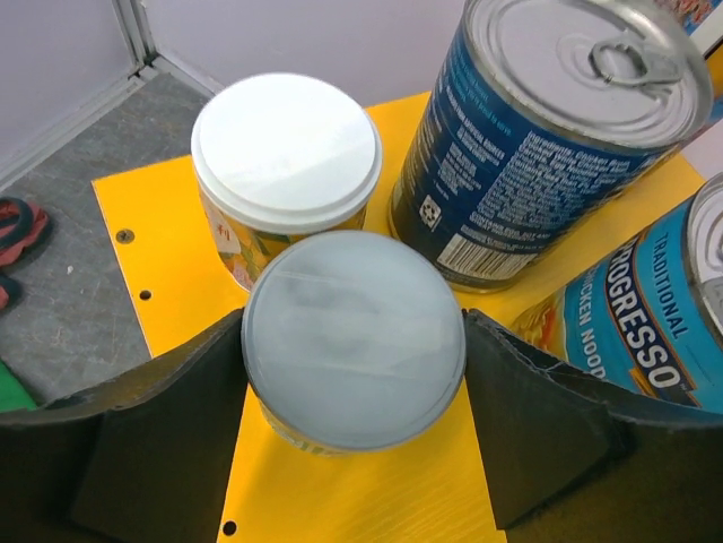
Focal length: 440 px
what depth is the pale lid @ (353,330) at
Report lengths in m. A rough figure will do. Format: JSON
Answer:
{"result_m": 0.13}
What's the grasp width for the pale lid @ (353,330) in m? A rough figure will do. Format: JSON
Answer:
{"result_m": 0.06}
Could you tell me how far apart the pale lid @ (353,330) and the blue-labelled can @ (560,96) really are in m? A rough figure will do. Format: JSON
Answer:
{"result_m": 0.09}
